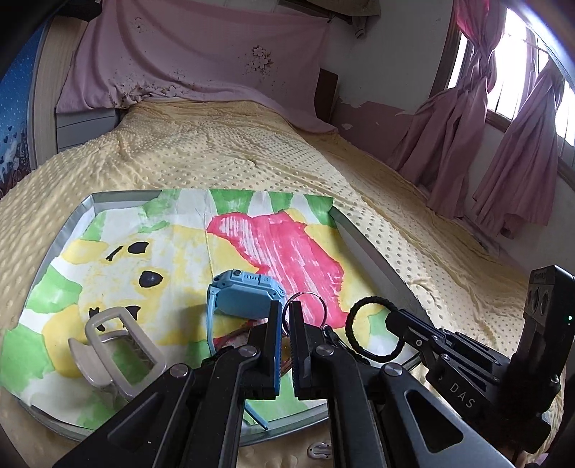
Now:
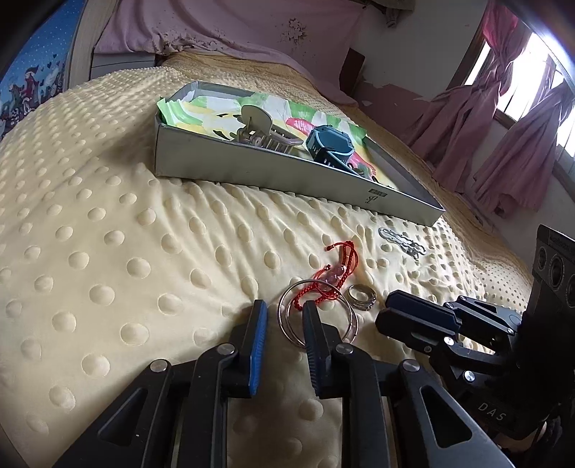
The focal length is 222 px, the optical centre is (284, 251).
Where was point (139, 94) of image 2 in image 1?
[43, 224]
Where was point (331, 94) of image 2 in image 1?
[306, 125]
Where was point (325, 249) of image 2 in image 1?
out of view
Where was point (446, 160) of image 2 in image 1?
[440, 182]
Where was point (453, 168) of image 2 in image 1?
[449, 190]
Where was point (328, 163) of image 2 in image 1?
hidden
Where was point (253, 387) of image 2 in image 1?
on the gripper
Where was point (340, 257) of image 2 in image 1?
out of view
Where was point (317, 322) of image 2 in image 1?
on the gripper
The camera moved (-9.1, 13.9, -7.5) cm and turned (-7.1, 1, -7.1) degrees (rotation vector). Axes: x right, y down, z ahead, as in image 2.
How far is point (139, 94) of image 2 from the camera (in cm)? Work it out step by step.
Same point in image 1: (43, 224)
Lens distortion: too large to triangulate
Depth by eye ≈ 21.1 cm
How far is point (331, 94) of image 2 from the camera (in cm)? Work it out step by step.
Same point in image 1: (306, 125)
Lens distortion: too large to triangulate
Depth by eye ≈ 120.8 cm
